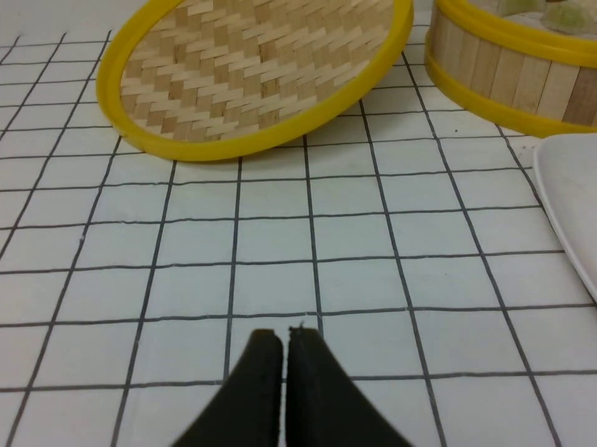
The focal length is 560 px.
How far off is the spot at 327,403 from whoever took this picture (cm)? About 8.5 centimeters.
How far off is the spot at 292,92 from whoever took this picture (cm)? About 41.5 centimeters.
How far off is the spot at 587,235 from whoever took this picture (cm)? About 32.8 centimeters.
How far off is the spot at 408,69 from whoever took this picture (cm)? About 49.5 centimeters.
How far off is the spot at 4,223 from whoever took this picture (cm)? About 35.3 centimeters.
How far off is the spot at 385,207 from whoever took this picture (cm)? About 35.9 centimeters.
